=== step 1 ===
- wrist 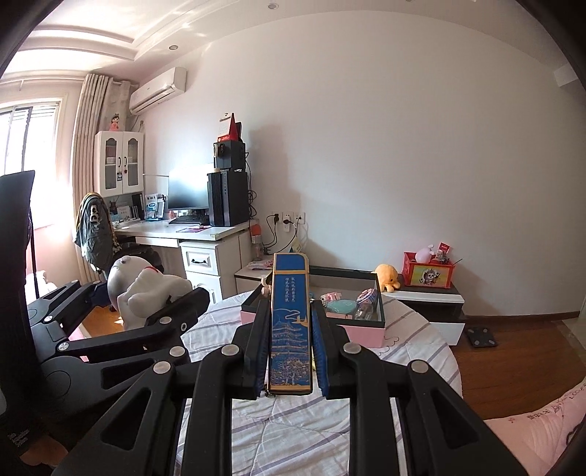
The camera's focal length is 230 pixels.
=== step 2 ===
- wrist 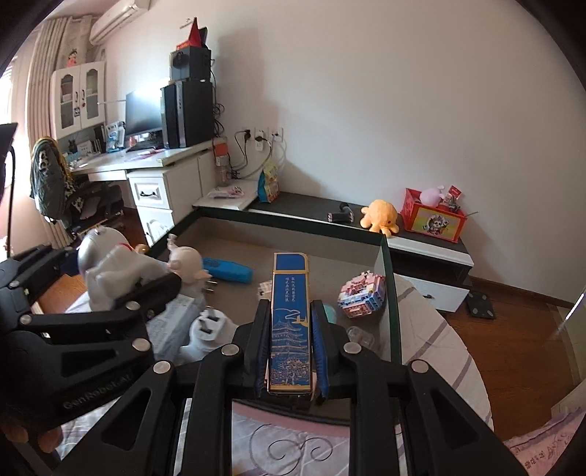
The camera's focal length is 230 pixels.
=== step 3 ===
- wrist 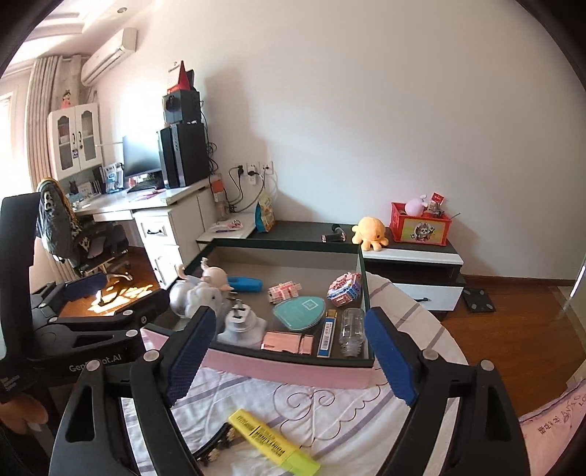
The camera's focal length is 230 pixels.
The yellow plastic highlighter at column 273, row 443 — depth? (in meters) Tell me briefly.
I'd estimate 0.150 m.
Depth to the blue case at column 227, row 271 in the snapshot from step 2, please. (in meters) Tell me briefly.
0.268 m, roughly.
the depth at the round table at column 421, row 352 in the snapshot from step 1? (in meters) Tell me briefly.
0.337 m.
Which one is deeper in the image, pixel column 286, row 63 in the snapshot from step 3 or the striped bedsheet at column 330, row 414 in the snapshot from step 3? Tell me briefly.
Pixel column 286, row 63 in the snapshot from step 3 sits farther back.
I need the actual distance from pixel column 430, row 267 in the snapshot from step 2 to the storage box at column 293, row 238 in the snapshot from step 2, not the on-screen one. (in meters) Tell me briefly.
Roughly 0.948 m.
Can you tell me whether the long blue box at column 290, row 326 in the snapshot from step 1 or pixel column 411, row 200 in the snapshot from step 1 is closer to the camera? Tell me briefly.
The long blue box at column 290, row 326 in the snapshot from step 1 sits closer.
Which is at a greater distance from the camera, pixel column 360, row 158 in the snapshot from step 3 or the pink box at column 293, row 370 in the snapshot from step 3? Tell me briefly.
Pixel column 360, row 158 in the snapshot from step 3, by depth.
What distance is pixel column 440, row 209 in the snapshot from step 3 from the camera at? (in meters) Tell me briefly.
1.113 m, roughly.
